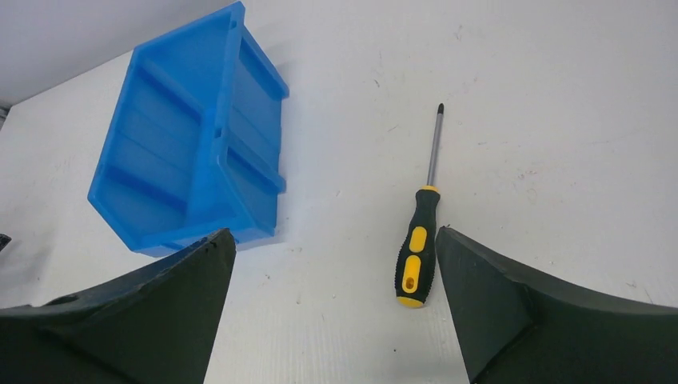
Input: Need depth of the spot at (82,54) from the camera.
Output: 699 millimetres
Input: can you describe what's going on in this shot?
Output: a blue plastic bin sits on a pale, slightly marked surface, with a black and yellow screwdriver lying to its right. two dark gripper fingers reach in from the bottom of the view, and nothing is held between them.
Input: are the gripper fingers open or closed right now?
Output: open
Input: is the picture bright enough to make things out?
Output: yes, bright and fairly clear
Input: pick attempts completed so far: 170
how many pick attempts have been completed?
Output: 170 pick attempts
